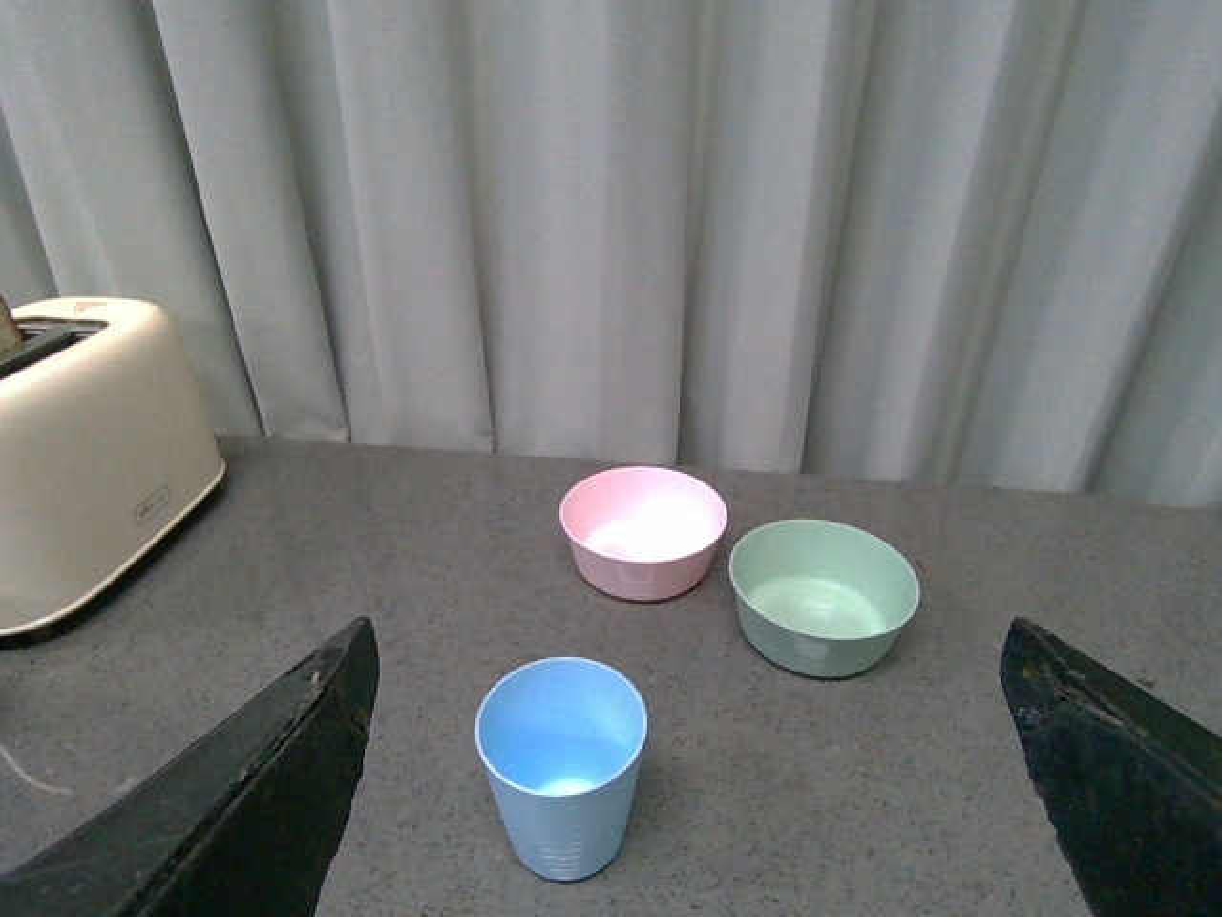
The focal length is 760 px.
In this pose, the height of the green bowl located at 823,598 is 4 cm.
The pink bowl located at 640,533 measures 11 cm across.
